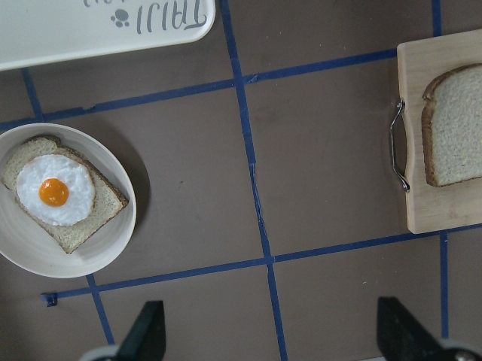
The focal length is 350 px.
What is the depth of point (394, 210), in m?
0.46
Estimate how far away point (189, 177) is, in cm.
44.3
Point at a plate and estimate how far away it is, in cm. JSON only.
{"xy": [25, 244], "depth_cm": 45.3}
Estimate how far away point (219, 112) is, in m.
0.42
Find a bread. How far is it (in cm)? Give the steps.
Location: (453, 110)
Edge pixels: (451, 70), (451, 183)
Apparent size = 183 - 70 = 113 px
True size ≈ 13.4 cm
Depth = focal length * true size / apparent size = 350 * 13.4 / 113 = 41.5 cm
